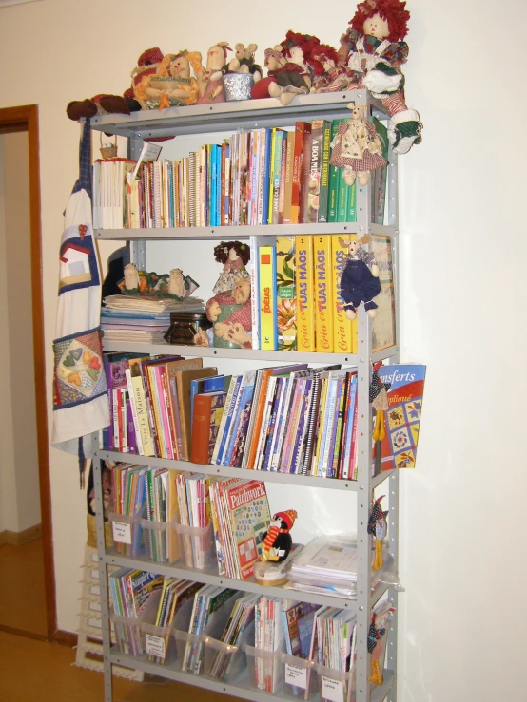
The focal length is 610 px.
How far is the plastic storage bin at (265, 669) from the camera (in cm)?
171.7
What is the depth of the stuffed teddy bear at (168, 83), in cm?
168.7
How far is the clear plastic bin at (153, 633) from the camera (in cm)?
188.6
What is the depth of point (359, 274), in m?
1.45
